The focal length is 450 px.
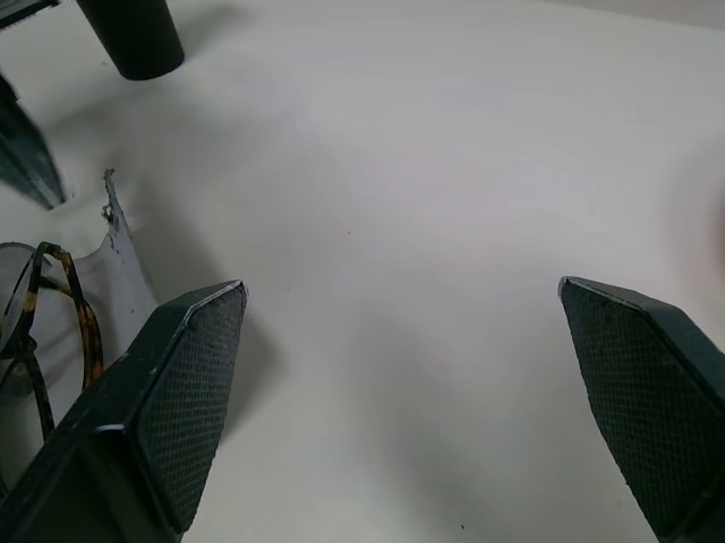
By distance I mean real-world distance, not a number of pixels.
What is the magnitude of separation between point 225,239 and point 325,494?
0.485 feet

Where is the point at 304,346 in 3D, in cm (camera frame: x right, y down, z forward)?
(-2.4, 3.5, 19.6)

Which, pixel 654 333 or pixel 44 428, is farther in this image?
pixel 44 428

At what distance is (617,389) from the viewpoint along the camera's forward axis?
0.253 feet

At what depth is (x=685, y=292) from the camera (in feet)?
0.610

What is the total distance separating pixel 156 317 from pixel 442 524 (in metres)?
0.113

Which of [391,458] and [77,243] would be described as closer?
[391,458]

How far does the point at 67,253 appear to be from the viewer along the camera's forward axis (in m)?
0.247

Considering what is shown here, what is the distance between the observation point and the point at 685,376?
6.1cm

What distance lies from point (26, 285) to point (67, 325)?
0.132 feet

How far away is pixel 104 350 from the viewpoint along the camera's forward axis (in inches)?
8.25

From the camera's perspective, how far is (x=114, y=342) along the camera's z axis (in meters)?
0.212

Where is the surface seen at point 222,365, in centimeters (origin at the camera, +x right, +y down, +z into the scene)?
(-2.6, 1.9, 8.5)

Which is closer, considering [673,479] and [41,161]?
[673,479]

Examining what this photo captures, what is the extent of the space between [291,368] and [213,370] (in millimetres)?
113

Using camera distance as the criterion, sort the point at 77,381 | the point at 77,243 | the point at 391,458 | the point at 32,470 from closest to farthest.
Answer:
1. the point at 32,470
2. the point at 391,458
3. the point at 77,381
4. the point at 77,243

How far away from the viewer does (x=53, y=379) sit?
0.203 m

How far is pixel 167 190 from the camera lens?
0.283m

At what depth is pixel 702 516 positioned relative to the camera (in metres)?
0.060

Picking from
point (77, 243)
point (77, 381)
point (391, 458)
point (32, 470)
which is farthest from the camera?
point (77, 243)

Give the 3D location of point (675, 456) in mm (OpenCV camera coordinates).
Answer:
(45, 27, 63)

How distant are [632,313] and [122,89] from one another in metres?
0.439
